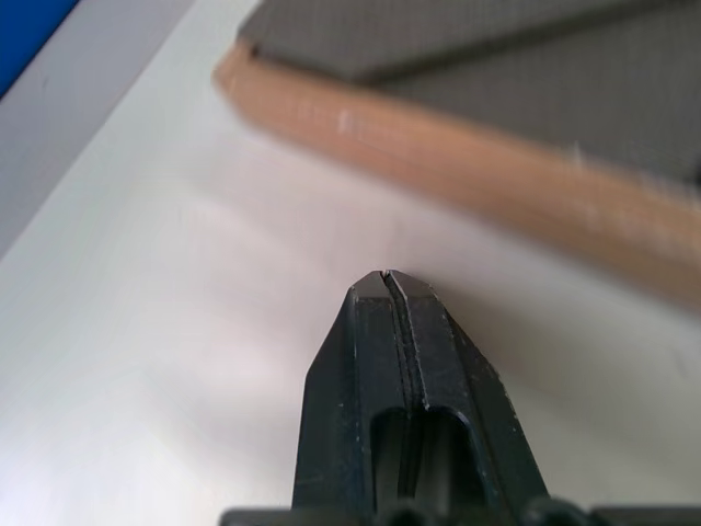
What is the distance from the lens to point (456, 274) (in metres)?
0.099

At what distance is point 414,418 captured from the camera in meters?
0.061

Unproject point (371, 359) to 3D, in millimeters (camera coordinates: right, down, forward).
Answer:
(3, 14, 65)

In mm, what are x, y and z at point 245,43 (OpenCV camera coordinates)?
(-29, -61, 117)

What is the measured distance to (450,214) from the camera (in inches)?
4.01

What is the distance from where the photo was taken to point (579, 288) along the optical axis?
8.9 cm

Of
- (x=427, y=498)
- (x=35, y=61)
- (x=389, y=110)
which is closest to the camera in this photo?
(x=427, y=498)

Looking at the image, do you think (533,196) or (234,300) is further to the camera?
(234,300)

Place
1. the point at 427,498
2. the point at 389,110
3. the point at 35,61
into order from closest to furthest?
the point at 427,498, the point at 389,110, the point at 35,61

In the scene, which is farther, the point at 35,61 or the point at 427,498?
the point at 35,61

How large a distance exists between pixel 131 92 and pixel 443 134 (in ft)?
0.438

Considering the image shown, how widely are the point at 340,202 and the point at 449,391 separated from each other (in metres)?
0.065

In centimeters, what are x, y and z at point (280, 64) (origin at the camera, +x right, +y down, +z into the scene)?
(-1.8, -5.3, 11.3)

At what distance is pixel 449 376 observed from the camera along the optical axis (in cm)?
6.3

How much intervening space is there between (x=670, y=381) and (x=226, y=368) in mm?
95

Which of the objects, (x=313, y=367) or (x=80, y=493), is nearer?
(x=313, y=367)

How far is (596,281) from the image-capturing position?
0.291ft

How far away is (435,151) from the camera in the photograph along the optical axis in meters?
0.089

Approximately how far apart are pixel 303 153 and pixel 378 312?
0.067 metres

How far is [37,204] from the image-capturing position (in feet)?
0.522

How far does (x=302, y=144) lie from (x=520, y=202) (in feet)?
0.207

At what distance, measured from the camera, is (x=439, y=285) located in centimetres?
9.9

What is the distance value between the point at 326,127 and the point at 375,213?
0.078 feet
